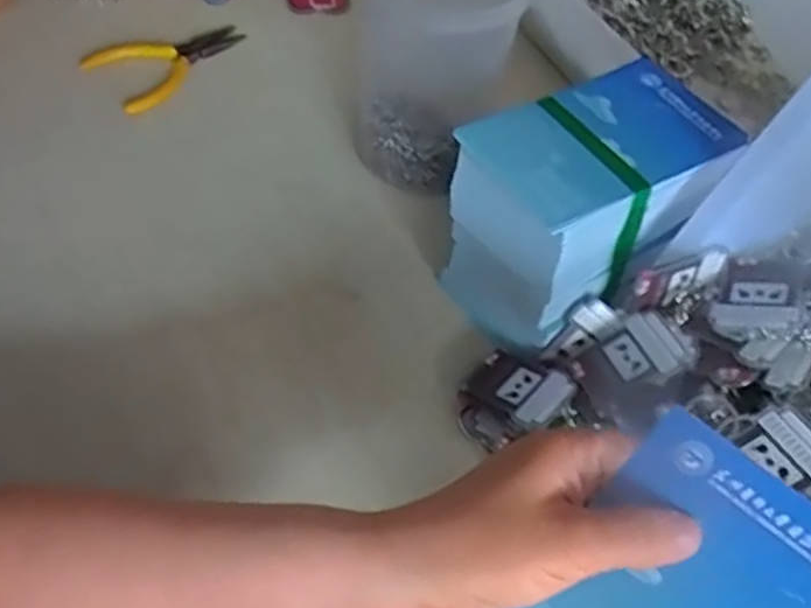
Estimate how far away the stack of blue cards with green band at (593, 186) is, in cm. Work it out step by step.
Edge pixels: (450, 297), (672, 76)
Actual size across the view ≈ 18.0 cm
Apparent size = √((672 - 450)² + (297 - 76)²) = 313 px
Focal length ≈ 770 px
Distance from the camera = focal length × actual size / apparent size = 770 × 18.0 / 313 = 44.3 cm
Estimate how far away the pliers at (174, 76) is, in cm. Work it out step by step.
Edge pixels: (79, 66), (245, 37)
Actual size across the view ≈ 13.1 cm
Apparent size = √((245 - 79)² + (66 - 37)²) = 169 px
Distance from the camera = focal length × actual size / apparent size = 770 × 13.1 / 169 = 59.7 cm
